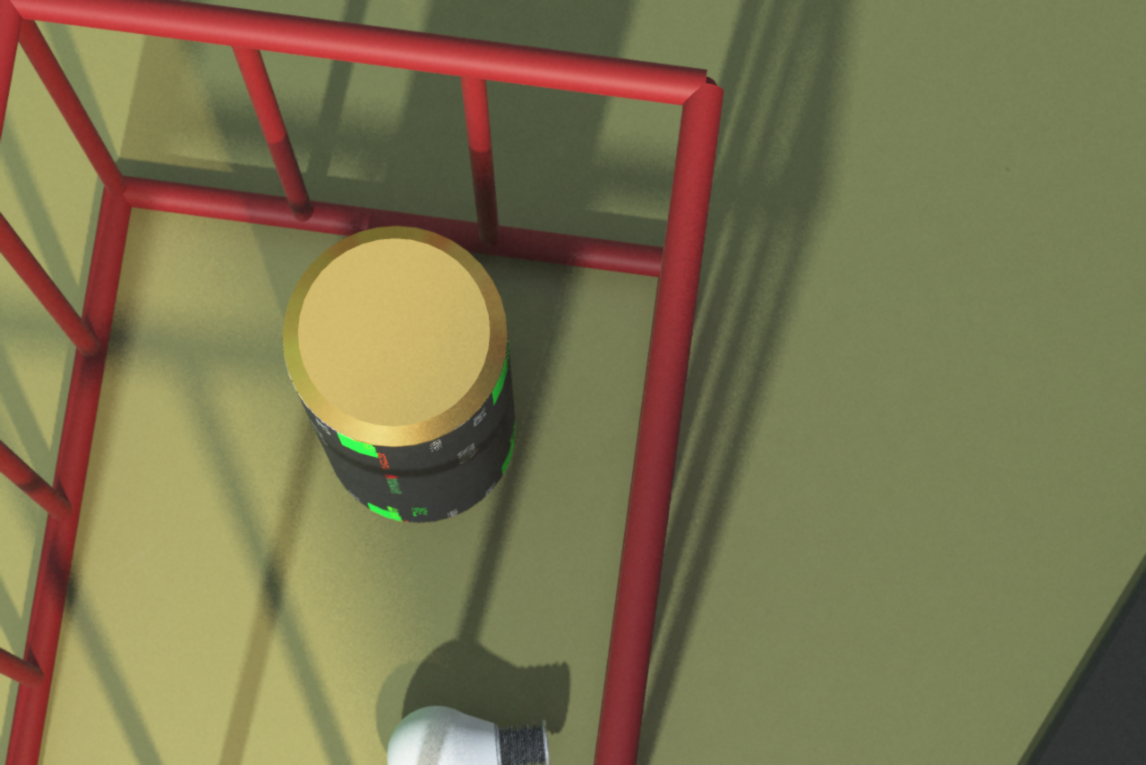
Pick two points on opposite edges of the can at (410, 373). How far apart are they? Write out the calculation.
Real size ≈ 5.1 cm
Endpoints: (293, 384), (509, 365)
Apparent size = √((509 - 293)² + (384 - 365)²) = 217 px
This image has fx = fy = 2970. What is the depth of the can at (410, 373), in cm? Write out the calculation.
Distance from the camera = focal length · real size / apparent size = 2970 · 5.1 / 217 = 69.8 cm
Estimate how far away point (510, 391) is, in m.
0.752
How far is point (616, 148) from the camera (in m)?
0.842
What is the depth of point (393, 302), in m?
0.696
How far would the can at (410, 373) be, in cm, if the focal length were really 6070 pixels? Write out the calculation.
Distance from the camera = focal length · real size / apparent size = 6070 · 5.1 / 217 = 142.7 cm
